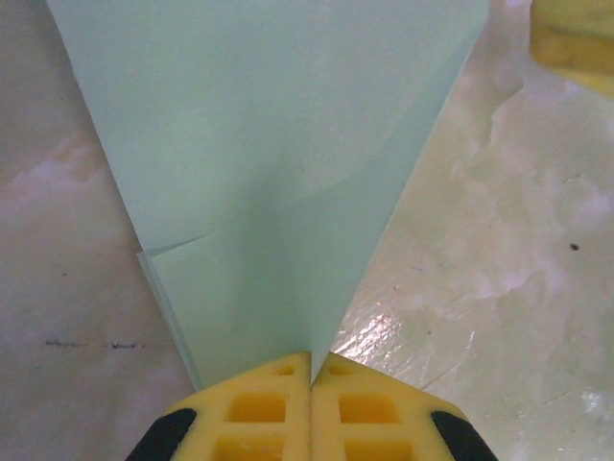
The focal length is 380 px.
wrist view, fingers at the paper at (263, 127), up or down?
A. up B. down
A
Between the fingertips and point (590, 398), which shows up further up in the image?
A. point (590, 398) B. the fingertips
B
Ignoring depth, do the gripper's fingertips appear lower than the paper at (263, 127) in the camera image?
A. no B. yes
B
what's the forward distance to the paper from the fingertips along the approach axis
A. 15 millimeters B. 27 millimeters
B
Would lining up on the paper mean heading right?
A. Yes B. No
B
